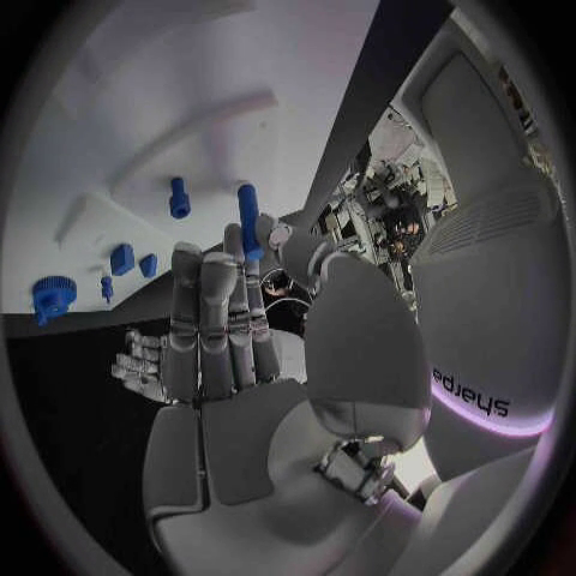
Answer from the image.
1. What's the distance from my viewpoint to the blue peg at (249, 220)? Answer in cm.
The blue peg at (249, 220) sits about 11.8 centimeters away.
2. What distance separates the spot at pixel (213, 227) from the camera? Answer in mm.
I'd estimate 170 millimeters.
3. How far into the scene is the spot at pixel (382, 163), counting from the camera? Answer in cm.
The depth is 195.6 centimeters.
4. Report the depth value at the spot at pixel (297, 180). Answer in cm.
It's about 15.7 centimeters away.
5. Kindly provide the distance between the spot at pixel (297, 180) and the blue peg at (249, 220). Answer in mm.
Close to 75 millimeters.
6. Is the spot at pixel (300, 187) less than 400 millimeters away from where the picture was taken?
yes
